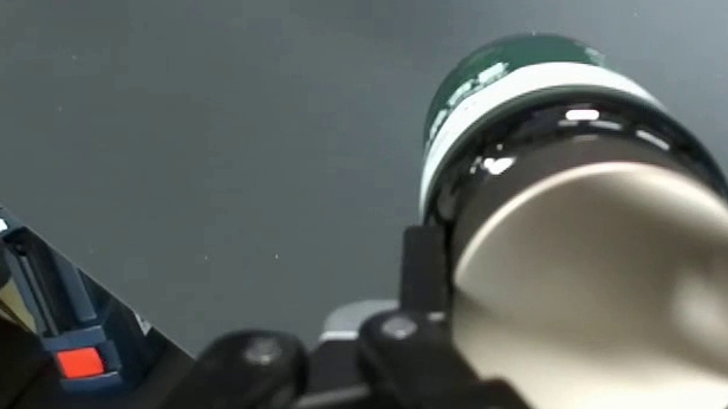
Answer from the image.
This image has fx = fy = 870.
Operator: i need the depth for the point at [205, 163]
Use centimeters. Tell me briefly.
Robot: About 48.7 centimeters.
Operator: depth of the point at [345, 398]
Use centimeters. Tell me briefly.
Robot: 11.5 centimeters.
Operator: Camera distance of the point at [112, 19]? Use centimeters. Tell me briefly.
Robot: 45.5 centimeters.
